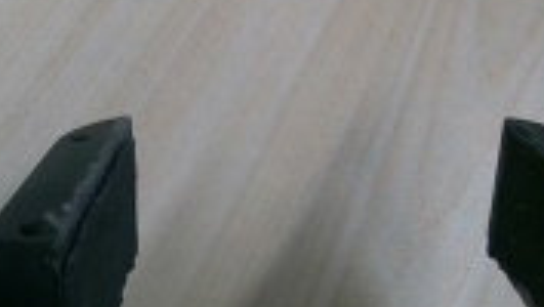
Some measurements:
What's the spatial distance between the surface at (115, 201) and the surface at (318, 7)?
Straight line: 8.3 centimetres.

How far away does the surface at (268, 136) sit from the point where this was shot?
Around 13.7 centimetres.

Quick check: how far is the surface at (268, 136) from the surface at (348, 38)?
3.0 centimetres

